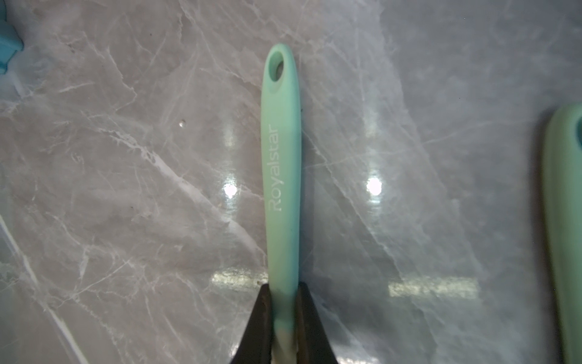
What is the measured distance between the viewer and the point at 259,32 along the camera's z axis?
0.105 meters

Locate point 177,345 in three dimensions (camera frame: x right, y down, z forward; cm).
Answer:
(-5.9, 8.6, 11.2)

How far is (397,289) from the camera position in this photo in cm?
8.9

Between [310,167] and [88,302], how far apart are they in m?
0.155

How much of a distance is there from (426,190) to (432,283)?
3.7 cm

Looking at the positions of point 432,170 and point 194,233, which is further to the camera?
point 194,233

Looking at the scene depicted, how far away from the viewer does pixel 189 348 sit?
4.33 inches

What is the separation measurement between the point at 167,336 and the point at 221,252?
0.183 ft

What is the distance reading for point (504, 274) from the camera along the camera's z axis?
0.082 metres

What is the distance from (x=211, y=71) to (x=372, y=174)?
3.79 inches

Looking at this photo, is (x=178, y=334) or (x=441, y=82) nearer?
(x=441, y=82)

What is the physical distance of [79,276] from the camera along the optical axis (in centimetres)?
12.6

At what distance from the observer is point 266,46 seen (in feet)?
0.340

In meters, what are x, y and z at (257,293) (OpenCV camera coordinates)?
(-0.014, 0.054, 0.103)

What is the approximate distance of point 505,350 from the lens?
8.1cm

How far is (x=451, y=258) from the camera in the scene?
0.085 meters

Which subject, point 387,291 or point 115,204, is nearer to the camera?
point 387,291

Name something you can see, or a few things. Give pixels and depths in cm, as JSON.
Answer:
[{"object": "spatula", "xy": [279, 157], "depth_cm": 8.6}]
